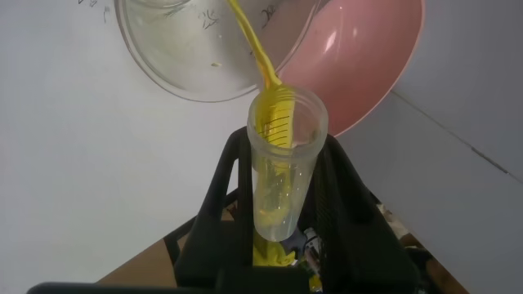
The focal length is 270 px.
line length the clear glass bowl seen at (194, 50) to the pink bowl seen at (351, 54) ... 15.6cm
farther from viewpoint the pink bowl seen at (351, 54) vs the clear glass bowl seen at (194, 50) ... the pink bowl
